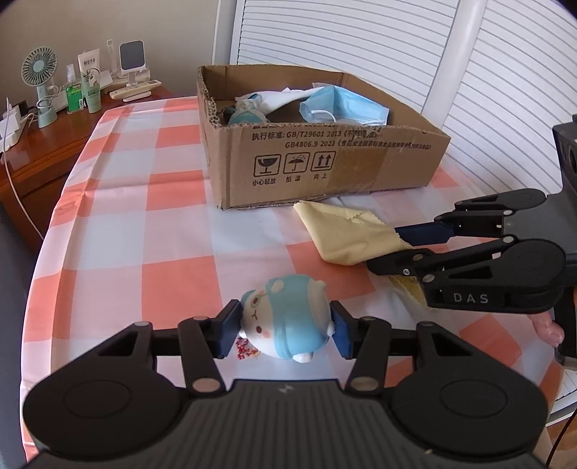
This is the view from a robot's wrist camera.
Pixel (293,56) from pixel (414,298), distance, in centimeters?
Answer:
My estimate is 74.9 centimeters.
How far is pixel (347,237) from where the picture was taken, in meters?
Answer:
It's 0.207 meters away.
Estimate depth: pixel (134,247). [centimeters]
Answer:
About 18.4 centimeters.
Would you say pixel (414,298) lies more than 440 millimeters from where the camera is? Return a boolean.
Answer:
false
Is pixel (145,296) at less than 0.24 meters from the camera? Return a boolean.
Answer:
true
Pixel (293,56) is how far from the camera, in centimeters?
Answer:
Pixel (293,56) sits about 64.9 centimeters away.
